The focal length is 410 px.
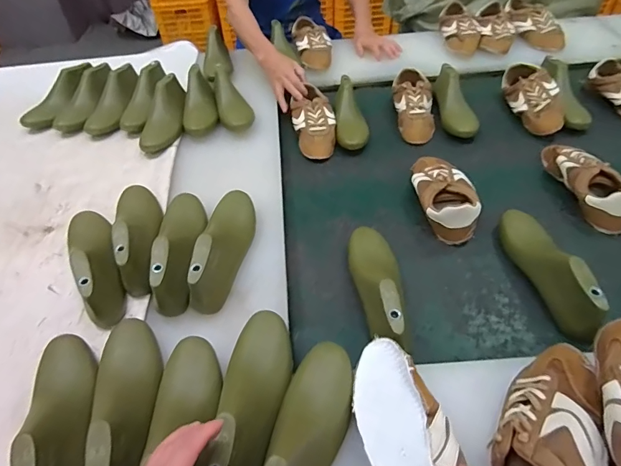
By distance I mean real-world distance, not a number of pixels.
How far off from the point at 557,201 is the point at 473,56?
1.758 ft

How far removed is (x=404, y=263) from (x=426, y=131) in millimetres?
401

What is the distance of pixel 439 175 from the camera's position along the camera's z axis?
0.81m

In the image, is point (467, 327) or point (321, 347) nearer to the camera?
point (321, 347)

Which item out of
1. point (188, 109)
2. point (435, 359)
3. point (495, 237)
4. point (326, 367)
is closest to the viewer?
point (326, 367)

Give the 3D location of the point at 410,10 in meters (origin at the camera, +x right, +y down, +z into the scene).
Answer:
(0.336, -0.757, 1.397)

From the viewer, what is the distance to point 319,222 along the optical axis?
0.83 meters

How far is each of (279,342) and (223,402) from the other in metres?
0.12

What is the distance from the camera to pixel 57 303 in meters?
0.66

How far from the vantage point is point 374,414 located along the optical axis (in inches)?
19.06

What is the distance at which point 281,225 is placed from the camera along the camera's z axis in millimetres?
768

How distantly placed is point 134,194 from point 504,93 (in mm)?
954

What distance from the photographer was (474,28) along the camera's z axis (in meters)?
1.20

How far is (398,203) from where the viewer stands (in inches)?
33.98

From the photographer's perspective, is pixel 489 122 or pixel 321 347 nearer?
pixel 321 347

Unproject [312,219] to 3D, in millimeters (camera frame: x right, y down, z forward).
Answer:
(2, -28, 834)

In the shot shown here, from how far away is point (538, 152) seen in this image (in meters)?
0.95

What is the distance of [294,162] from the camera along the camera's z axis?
3.111 ft

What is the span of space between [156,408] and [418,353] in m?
0.37

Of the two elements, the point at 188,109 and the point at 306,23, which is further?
the point at 306,23

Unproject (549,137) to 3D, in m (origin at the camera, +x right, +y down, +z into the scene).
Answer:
(0.560, -0.225, 0.982)

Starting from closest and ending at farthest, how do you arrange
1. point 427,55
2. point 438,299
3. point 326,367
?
point 326,367 < point 438,299 < point 427,55

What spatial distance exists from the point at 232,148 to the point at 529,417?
2.459ft
